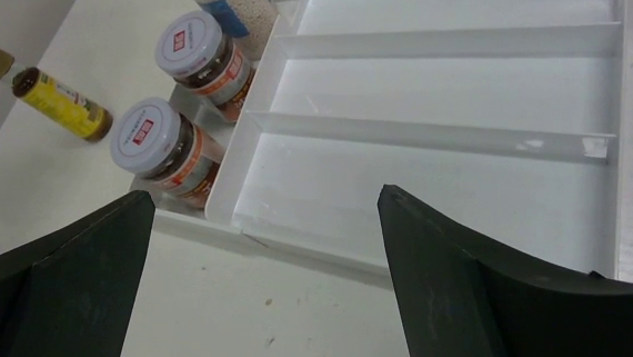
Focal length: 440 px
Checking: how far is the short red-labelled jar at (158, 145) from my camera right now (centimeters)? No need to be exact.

Roughly 32 cm

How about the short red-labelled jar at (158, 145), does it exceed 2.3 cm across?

Yes

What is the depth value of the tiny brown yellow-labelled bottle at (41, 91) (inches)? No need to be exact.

Roughly 18 in

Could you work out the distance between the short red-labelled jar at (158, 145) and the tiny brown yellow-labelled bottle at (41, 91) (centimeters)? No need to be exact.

Roughly 21 cm

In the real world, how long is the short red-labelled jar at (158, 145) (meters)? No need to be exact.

Roughly 0.09 m

